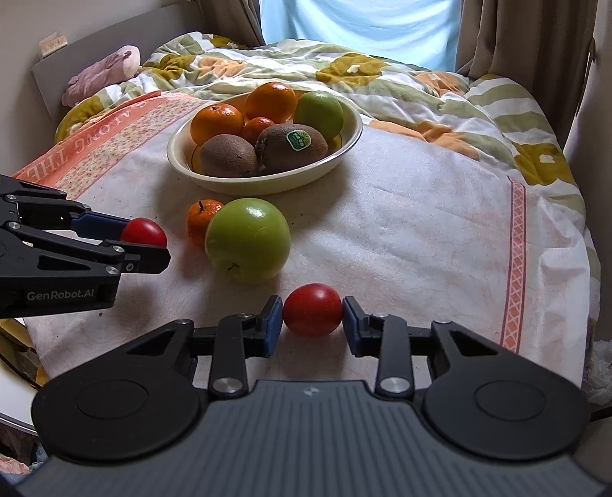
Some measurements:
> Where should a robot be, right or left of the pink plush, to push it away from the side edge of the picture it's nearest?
Left.
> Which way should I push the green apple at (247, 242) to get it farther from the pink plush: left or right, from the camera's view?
Right.
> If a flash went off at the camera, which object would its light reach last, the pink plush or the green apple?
The pink plush.
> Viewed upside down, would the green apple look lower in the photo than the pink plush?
No.
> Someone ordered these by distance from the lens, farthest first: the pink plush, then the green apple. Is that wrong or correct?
Correct.
